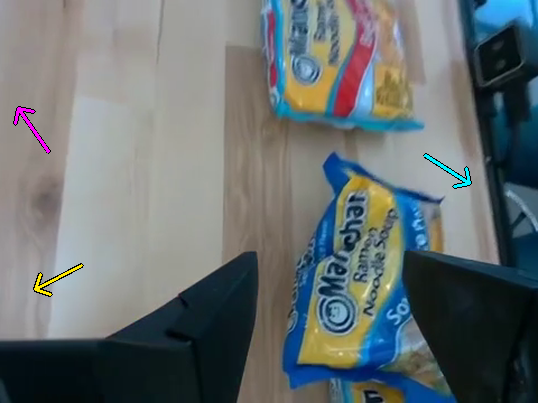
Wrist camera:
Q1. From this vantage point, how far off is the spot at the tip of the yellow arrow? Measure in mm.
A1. 190 millimetres

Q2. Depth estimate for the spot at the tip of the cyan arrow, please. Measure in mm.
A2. 301 millimetres

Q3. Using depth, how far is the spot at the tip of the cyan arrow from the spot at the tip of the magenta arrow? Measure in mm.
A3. 325 millimetres

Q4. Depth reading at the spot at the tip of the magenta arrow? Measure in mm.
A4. 207 millimetres

